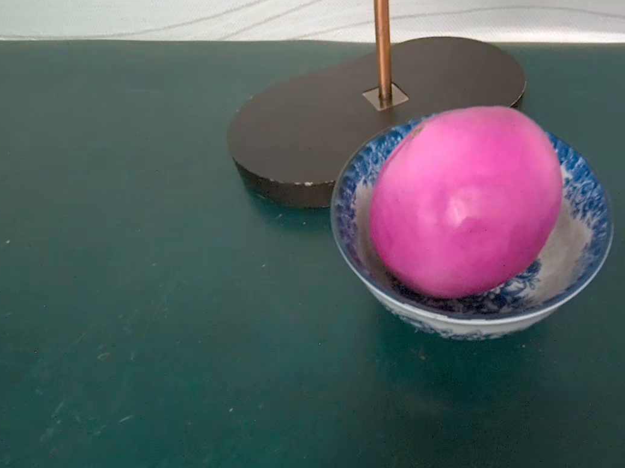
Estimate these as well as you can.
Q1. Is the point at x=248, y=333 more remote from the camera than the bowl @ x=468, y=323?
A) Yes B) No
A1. A) Yes

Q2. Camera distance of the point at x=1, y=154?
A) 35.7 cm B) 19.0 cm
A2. A) 35.7 cm

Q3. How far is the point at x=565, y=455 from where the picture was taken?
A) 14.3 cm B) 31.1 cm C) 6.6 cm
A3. A) 14.3 cm

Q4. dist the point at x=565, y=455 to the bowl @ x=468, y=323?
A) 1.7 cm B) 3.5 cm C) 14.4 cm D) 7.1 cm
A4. D) 7.1 cm

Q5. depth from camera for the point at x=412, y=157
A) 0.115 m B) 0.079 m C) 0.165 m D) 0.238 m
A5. C) 0.165 m

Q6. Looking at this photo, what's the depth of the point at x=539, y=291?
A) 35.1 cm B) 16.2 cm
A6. B) 16.2 cm

